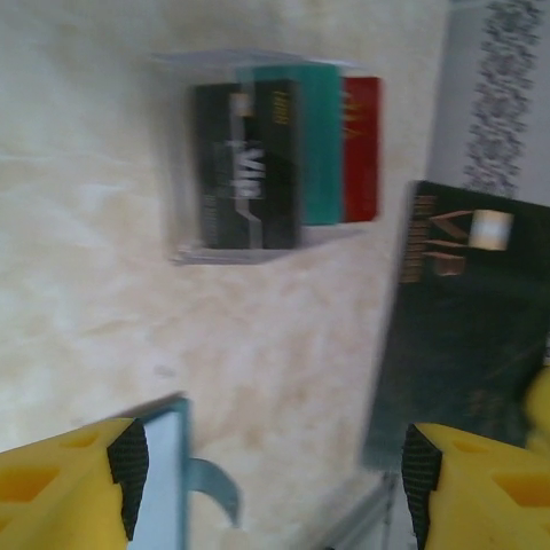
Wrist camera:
Operator: Please, the length of the black VIP card at 245,126?
[A] 0.127m
[B] 0.082m
[C] 0.053m
Robot: [B] 0.082m
Operator: From this photo, how wide is the black VIP card at 245,126?
[A] 0.055m
[B] 0.031m
Robot: [A] 0.055m
